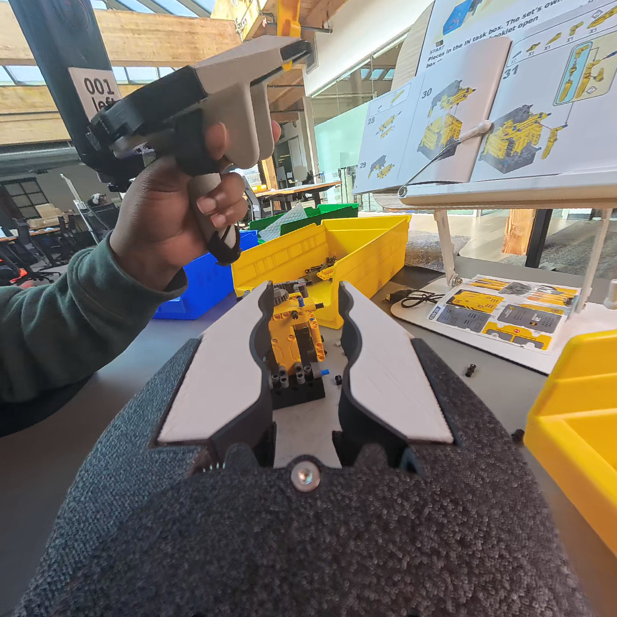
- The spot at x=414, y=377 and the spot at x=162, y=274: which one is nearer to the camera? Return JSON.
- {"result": "spot at x=414, y=377"}
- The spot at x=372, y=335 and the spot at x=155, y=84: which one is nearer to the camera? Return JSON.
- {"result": "spot at x=372, y=335"}
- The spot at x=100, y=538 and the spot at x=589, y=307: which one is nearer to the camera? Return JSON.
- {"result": "spot at x=100, y=538"}
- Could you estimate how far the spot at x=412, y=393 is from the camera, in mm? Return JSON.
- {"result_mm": 73}
